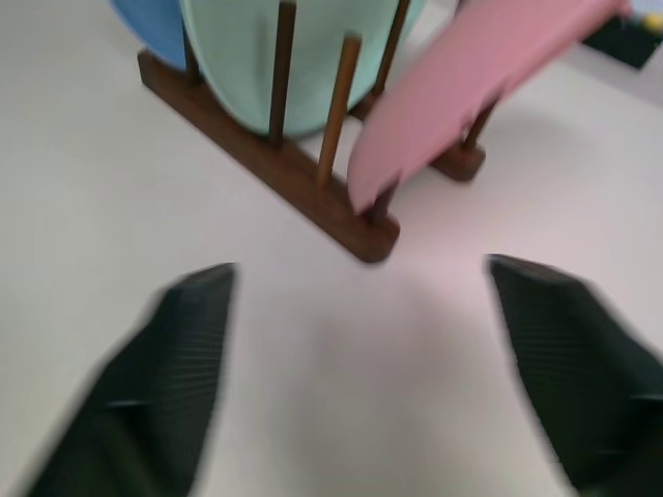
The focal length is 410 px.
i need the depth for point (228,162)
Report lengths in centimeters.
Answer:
24.9 cm from the camera.
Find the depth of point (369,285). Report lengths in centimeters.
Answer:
About 20.7 cm from the camera.
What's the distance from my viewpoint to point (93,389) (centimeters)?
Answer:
Depth: 6.2 cm.
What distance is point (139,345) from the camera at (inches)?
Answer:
2.6 in from the camera.
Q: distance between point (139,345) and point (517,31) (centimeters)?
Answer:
approx 10.5 cm
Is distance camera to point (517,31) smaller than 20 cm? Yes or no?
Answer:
yes
